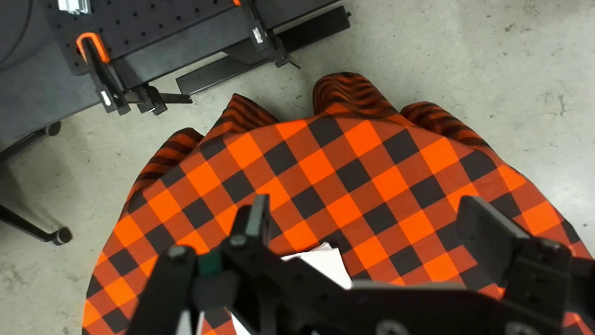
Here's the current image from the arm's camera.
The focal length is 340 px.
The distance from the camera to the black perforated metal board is 17.2 in.
